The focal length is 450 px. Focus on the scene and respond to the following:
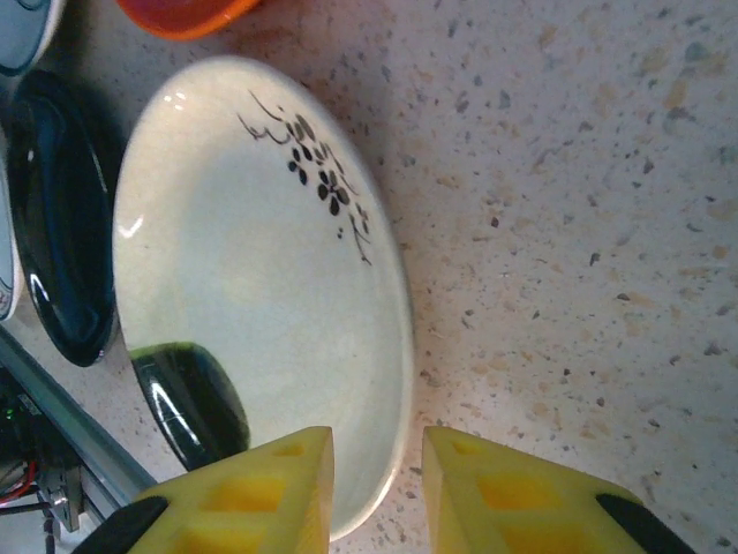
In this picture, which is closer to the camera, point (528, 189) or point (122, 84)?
point (528, 189)

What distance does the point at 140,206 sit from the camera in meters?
0.178

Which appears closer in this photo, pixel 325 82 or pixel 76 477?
pixel 325 82

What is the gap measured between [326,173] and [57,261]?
0.208m

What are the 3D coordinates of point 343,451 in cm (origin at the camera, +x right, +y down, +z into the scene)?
(-0.9, 5.4, 14.3)

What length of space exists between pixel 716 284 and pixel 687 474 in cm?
3.6

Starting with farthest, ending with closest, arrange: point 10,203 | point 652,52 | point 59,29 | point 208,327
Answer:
point 10,203 > point 59,29 > point 208,327 > point 652,52

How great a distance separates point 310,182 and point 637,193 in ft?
0.279

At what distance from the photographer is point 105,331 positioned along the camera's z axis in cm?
22.2

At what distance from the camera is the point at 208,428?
0.178 m

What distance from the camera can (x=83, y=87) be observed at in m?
0.228

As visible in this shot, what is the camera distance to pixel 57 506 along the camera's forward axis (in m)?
0.360

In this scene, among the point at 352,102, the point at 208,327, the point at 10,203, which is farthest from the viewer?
the point at 10,203

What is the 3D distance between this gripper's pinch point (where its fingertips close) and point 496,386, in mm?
33

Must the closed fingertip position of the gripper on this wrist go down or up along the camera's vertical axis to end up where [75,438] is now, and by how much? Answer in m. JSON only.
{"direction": "down", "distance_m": 0.084}

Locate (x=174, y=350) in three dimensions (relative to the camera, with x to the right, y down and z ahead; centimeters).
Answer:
(-8.4, 2.9, 19.3)

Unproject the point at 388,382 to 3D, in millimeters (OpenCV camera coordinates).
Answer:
(5, 27, 121)

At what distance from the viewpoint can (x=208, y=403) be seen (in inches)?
7.20

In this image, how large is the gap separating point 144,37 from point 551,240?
0.182m

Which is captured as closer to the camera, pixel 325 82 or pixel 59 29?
pixel 325 82

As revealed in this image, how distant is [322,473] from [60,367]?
0.339 m

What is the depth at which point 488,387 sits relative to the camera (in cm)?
10.7

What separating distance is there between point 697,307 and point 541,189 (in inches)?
1.39

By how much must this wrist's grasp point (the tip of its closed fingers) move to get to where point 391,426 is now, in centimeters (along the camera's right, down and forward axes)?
(0.4, 0.2, 2.0)

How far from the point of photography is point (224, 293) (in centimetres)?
17.4

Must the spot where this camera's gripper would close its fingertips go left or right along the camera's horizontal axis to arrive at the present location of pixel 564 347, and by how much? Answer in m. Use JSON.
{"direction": "right", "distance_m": 0.039}

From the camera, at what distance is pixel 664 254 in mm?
80
